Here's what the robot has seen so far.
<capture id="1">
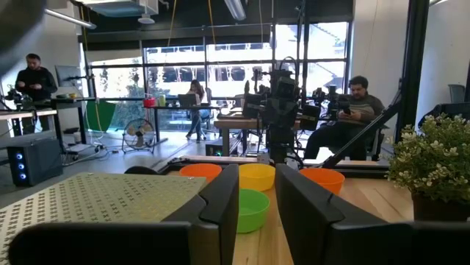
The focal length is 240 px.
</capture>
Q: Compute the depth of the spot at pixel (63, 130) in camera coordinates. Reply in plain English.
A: Its depth is about 150.4 inches.
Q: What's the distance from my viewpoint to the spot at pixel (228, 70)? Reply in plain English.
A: Maybe 168.7 inches.
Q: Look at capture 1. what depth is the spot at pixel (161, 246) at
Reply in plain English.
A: Its depth is about 1.4 inches.
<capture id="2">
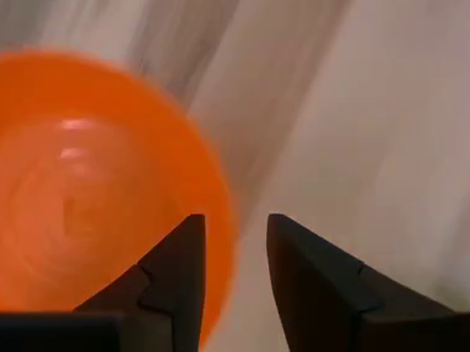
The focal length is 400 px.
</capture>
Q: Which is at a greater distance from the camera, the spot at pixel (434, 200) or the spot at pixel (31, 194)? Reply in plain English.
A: The spot at pixel (434, 200) is the more distant one.
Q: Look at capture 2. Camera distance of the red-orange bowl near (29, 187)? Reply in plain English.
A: It's 6.1 inches away.
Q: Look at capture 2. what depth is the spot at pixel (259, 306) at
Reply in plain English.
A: Somewhere near 7.1 inches.
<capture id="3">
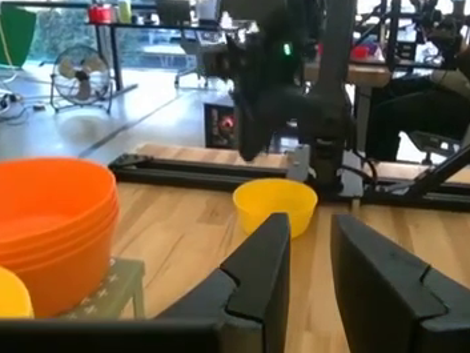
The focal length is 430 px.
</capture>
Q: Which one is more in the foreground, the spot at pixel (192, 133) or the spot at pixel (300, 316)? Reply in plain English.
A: Looks like the spot at pixel (300, 316).
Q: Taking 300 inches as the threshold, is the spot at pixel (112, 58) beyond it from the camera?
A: no
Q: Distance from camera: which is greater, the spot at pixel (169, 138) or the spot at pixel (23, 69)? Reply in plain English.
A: My answer is the spot at pixel (23, 69).
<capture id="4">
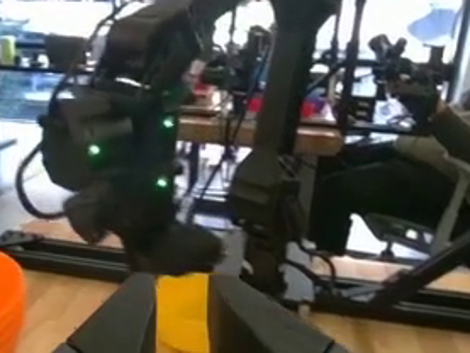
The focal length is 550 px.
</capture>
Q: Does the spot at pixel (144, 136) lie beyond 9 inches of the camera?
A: yes
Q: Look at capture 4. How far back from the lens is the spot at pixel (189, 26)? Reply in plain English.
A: Close to 19.9 inches.
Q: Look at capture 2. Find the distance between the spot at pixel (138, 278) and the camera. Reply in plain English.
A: Its depth is about 2.7 inches.
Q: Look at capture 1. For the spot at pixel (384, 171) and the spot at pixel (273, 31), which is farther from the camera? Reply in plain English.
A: the spot at pixel (273, 31)
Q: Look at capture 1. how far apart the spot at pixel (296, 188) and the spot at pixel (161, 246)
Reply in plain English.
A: roughly 2.1 inches
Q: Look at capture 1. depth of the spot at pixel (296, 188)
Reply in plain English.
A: The depth is 3.1 inches.
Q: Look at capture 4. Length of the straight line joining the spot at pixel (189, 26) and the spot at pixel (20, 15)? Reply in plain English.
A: Approximately 162.8 inches.
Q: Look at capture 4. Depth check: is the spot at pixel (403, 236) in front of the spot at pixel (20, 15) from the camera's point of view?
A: yes
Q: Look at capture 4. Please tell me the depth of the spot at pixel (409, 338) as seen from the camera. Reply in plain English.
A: That's 26.0 inches.
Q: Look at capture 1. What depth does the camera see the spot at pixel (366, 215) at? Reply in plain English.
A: Close to 2.4 inches.
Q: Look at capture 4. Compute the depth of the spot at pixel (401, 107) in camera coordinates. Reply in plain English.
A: Approximately 84.3 inches.
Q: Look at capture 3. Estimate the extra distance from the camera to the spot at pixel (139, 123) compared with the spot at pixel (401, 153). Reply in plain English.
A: I'd say 57.2 inches.
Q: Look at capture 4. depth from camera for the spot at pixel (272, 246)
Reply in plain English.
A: Estimated at 26.8 inches.
